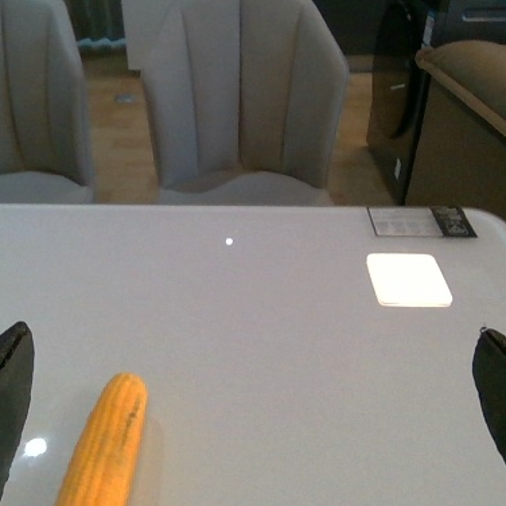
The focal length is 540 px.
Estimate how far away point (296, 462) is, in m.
0.452
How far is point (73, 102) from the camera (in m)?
1.259
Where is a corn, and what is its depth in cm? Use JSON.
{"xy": [90, 505], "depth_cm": 35.6}
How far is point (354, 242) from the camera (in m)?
0.726
